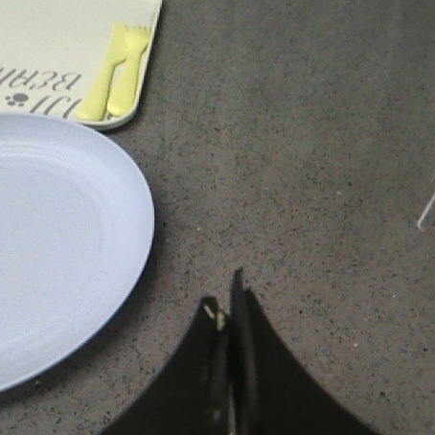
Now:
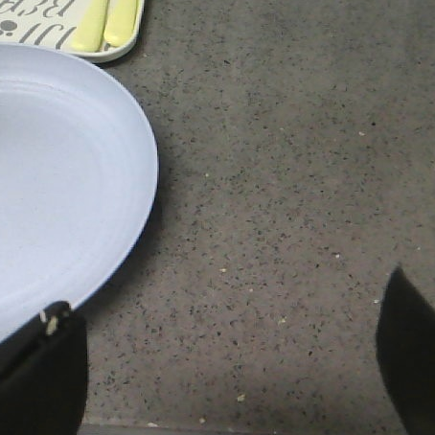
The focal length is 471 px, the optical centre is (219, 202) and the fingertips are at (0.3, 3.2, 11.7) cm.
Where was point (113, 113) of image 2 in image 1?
[114, 174]
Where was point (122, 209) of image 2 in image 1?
[119, 260]
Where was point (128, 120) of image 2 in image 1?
[128, 180]
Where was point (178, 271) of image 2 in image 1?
[171, 317]
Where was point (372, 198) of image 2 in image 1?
[350, 250]
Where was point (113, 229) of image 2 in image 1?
[111, 279]
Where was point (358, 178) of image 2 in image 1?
[337, 232]
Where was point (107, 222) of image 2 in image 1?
[106, 272]
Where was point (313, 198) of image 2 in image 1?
[296, 250]
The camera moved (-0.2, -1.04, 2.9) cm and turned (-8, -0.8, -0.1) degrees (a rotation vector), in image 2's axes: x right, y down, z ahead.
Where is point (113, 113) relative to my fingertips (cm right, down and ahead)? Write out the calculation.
In image 1: (114, 174)
Lens distortion: small
Corrected for the turn = (114, 174) rotated by (8, 0.8, 0.1) degrees = (119, 107)
Disparity in x = 119 − 113 = 6 px, too small to triangulate
Estimated depth ≈ 32.3 cm
Right of the camera = (x − centre x) × depth ÷ focal length = (113 − 219) × 32.3 ÷ 471 = -7.3 cm
Down from the camera = (y − centre y) × depth ÷ focal length = (113 − 202) × 32.3 ÷ 471 = -6.1 cm
From the fingertips = (right, down, depth) − fingertips = (-7.3, -6.1, 32.3) − (0.3, 3.2, 11.7) = (-7.6, -9.3, 20.6) cm
Between the fingers? no
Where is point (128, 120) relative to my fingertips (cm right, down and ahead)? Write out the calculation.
In image 1: (128, 180)
Lens distortion: small
Corrected for the turn = (128, 180) rotated by (8, 0.8, 0.1) degrees = (133, 113)
Disparity in y = 113 − 120 = -7 px, too small to triangulate
Estimated depth ≈ 31.3 cm
Right of the camera = (x − centre x) × depth ÷ focal length = (128 − 219) × 31.3 ÷ 471 = -6.0 cm
Down from the camera = (y − centre y) × depth ÷ focal length = (120 − 202) × 31.3 ÷ 471 = -5.4 cm
From the fingertips = (right, down, depth) − fingertips = (-6.0, -5.4, 31.3) − (0.3, 3.2, 11.7) = (-6.3, -8.6, 19.6) cm
Between the fingers? no
